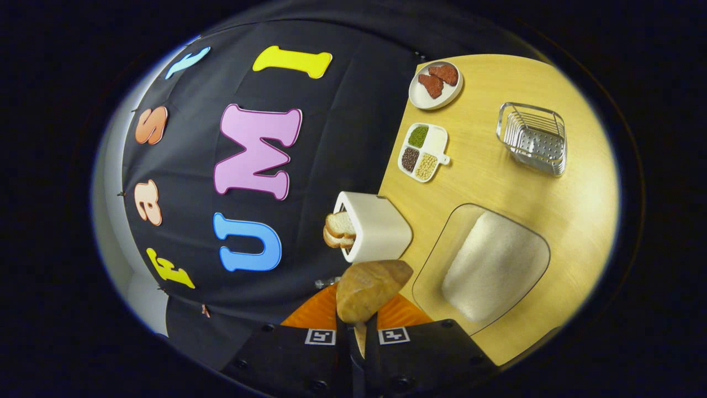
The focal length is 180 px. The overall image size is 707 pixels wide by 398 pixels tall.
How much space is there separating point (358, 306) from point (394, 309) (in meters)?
0.023

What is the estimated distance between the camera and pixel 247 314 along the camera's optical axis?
75.6cm

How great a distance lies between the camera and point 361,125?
0.612 metres

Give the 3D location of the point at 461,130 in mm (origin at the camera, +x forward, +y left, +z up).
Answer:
(299, -232, 178)

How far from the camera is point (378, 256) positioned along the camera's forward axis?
43.0 centimetres

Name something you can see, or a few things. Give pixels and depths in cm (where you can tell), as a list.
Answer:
- wooden table (574, 199)
- holder (378, 226): 39.3 cm
- wire basket (532, 138)

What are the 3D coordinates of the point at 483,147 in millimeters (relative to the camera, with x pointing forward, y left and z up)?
(251, -245, 119)

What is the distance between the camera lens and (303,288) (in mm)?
800

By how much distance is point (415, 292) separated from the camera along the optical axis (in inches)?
15.01

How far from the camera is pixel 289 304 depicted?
81.1cm

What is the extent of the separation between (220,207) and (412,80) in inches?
34.16

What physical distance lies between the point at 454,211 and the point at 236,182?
685 mm

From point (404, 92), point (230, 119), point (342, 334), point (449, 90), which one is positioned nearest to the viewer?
point (342, 334)

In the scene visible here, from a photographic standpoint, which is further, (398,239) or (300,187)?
(300,187)

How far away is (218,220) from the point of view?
0.570 metres

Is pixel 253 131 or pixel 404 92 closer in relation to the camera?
pixel 253 131

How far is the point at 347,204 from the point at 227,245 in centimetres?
61.0

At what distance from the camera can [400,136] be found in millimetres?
523
